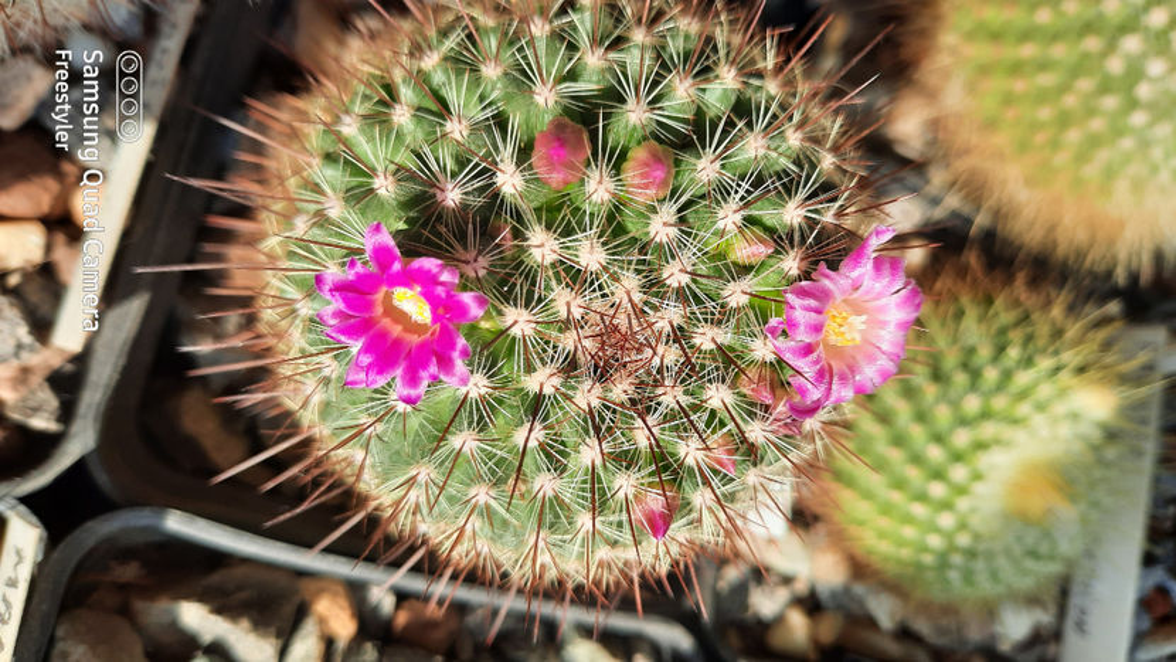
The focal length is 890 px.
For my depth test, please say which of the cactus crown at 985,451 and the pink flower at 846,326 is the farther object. The cactus crown
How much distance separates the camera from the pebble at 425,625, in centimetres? 11.8 centimetres
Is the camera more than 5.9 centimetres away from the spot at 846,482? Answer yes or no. Yes
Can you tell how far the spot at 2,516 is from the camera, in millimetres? 100 millimetres
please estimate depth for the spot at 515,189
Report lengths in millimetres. 77 millimetres
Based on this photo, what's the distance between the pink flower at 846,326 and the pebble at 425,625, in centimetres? 7.1 centimetres
